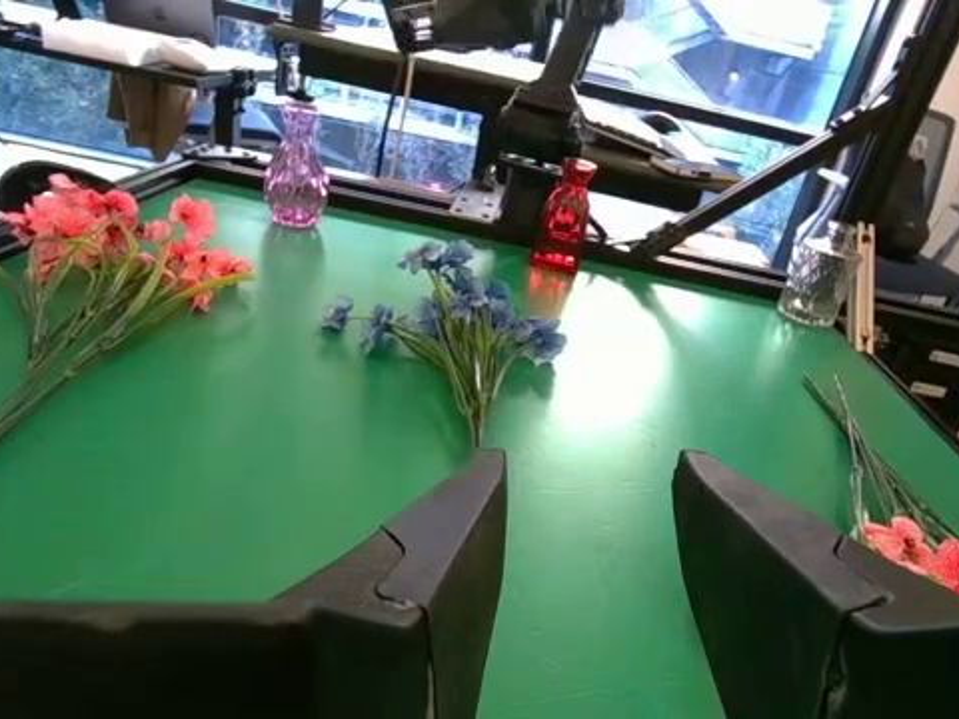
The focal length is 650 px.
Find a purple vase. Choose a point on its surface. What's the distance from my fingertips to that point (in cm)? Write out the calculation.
Where the fingertips would meet: pixel (595, 478), depth ≈ 11.0 cm
Purple vase: pixel (296, 180), depth ≈ 62.6 cm
Ahead = object depth - fingertip depth = 62.6 - 11.0 = 51.6 cm
Right of the fingertips ≈ -24.2 cm
Down from the fingertips ≈ -19.9 cm
Total distance = √(ahead² + right² + down²) = √(51.6² + (-24.2)² + (-19.9)²) = 60.4 cm
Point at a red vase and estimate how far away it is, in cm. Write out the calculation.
Location: (566, 210)
Opposite edges: (553, 268), (577, 159)
Span in the image = √((577 - 553)² + (268 - 159)²) = 112 px
Real span ≈ 11.2 cm
Depth = focal length · real span / span in the image = 650 · 11.2 / 112 = 65.0 cm
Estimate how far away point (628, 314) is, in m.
0.61
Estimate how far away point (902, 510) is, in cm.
40.9
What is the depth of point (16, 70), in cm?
294.7
